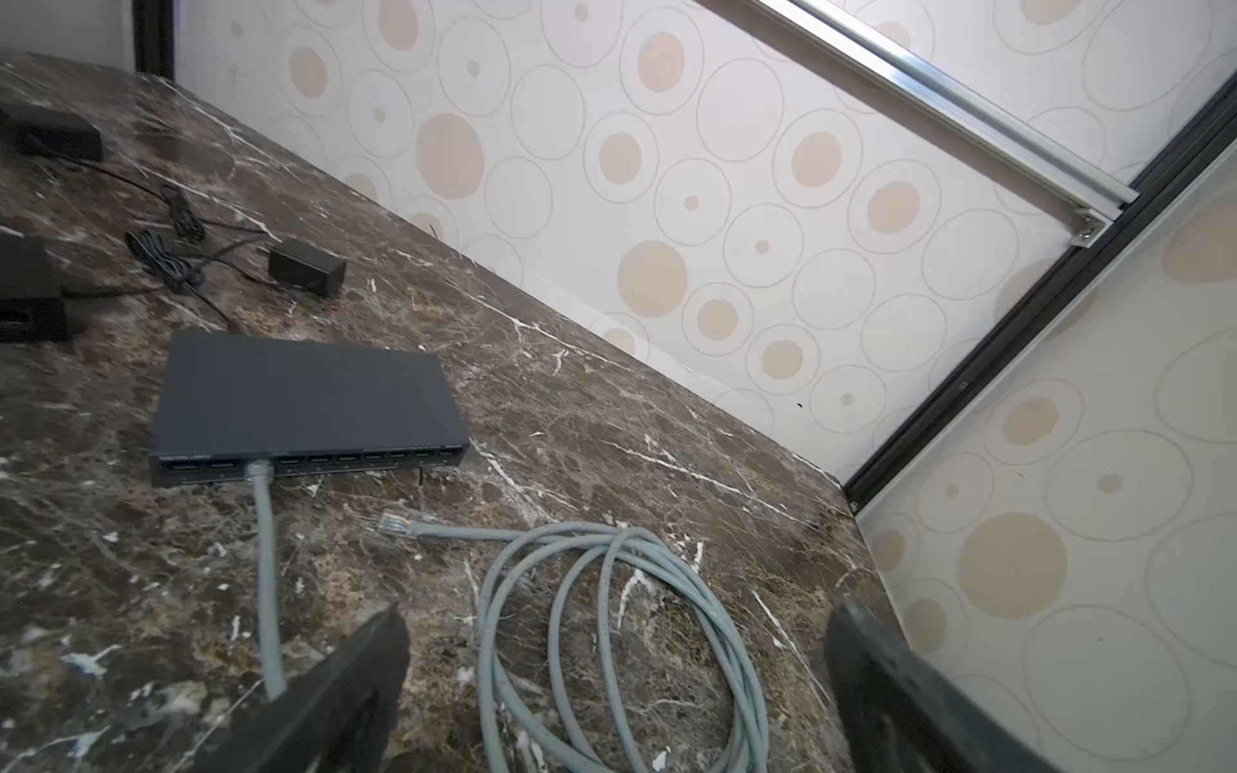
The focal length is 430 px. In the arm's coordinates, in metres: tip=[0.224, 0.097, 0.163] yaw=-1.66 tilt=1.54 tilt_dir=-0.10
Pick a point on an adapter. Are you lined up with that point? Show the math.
Adapter: pixel (303, 267)
Where the gripper would land if lowered vertically: below the image
Error right in the image ≈ -0.242 m
Error up in the image ≈ 0.325 m
Image right, in the arm's axes = (cos(yaw), sin(yaw)) = (cos(-1.66), sin(-1.66)) = (-0.089, -0.996)
Image up, in the arm's axes = (-sin(yaw), cos(yaw)) = (0.996, -0.089)
Move = error right × image right + error up × image up = -0.242 × (-0.089, -0.996) + 0.325 × (0.996, -0.089) = (0.345, 0.212) m
New position = tip + move = (0.224, 0.097) + (0.345, 0.212) = (0.569, 0.309) m
Distance to move = √(0.345² + 0.212²) = 0.405 m
Lined up (within 0.02 m)? 0.405 ≥ 0.02, so no
